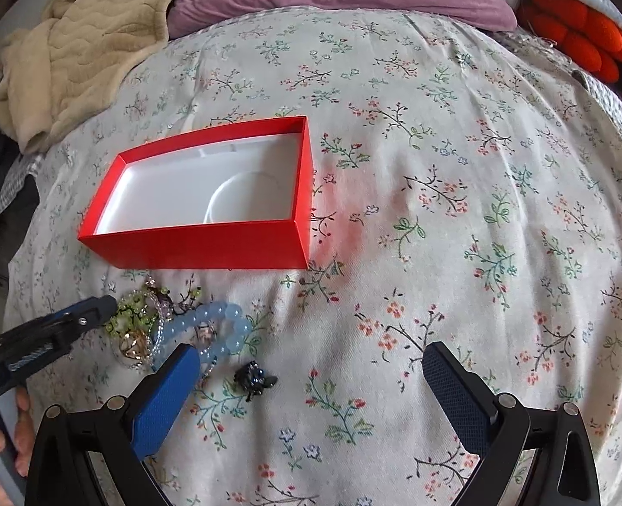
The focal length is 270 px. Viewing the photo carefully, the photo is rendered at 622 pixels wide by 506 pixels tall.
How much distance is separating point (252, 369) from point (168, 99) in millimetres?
374

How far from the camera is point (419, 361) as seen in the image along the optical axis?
146 mm

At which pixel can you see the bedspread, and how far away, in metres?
[463, 224], 0.176 metres

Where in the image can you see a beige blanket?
[86, 46]

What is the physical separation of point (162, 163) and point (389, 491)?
295mm

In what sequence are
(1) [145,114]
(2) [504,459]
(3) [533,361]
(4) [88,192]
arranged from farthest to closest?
1. (1) [145,114]
2. (4) [88,192]
3. (3) [533,361]
4. (2) [504,459]

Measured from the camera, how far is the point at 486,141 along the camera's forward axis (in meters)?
0.208

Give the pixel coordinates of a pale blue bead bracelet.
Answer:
[224,323]

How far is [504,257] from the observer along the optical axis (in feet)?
0.528

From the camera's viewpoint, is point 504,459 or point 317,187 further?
point 317,187

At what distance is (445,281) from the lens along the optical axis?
0.526 ft

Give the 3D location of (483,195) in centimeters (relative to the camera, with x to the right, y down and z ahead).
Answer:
(14.3, -5.0, 18.5)

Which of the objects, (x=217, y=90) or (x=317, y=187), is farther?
(x=217, y=90)

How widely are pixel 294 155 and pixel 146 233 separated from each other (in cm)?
11.0

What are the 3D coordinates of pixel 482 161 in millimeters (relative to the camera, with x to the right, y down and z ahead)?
(158, -87, 200)

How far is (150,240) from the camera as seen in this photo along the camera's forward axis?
152 mm

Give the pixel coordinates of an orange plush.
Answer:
(584, 37)

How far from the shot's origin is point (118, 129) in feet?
1.031

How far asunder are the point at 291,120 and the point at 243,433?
21.5 cm

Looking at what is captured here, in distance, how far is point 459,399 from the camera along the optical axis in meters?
0.069

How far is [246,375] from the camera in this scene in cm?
14.6
